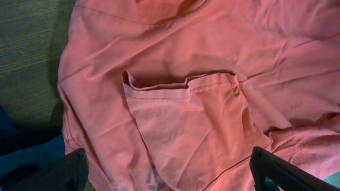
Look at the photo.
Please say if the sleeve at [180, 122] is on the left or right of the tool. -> right
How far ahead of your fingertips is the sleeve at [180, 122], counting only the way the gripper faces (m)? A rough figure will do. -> 0.13
